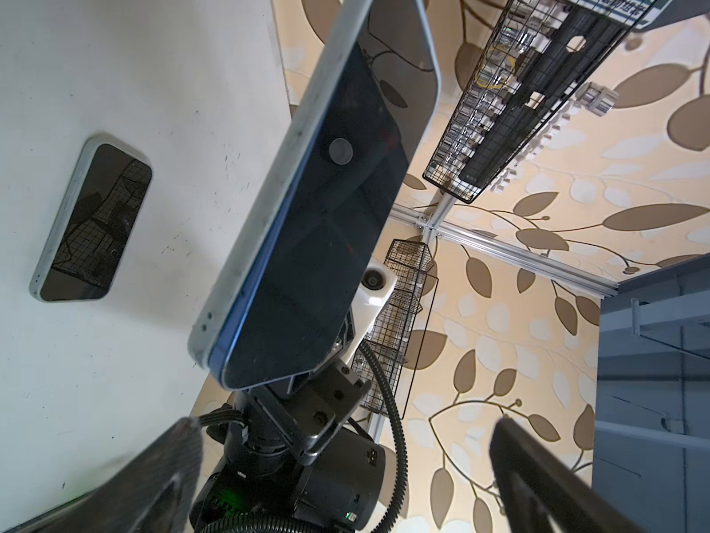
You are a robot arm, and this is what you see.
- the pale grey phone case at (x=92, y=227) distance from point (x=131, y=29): 17.6 centimetres
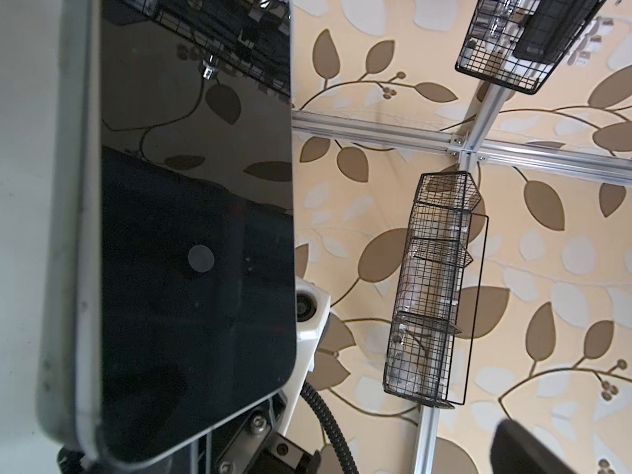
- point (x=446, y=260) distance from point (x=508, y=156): 27.4 centimetres
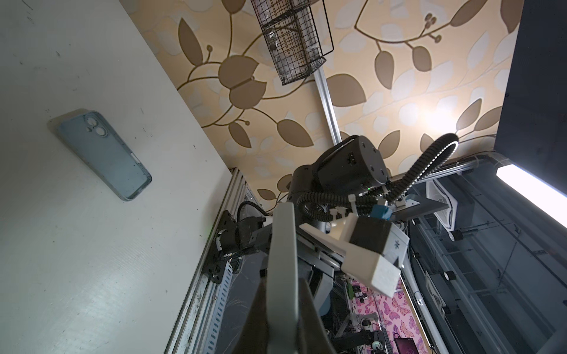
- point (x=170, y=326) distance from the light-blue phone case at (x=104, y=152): 32.3 centimetres
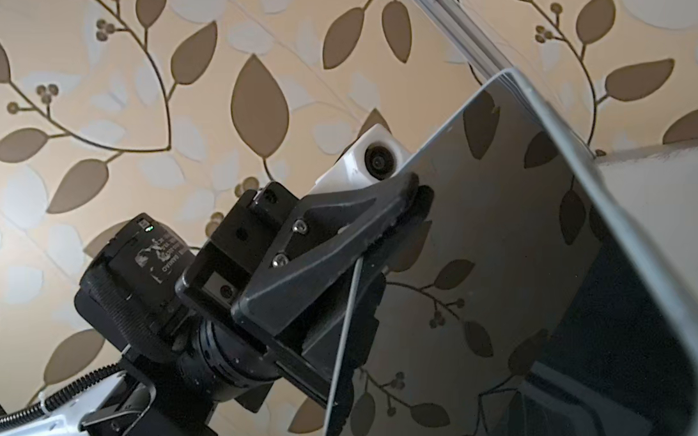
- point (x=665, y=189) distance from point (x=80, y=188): 80.7 centimetres
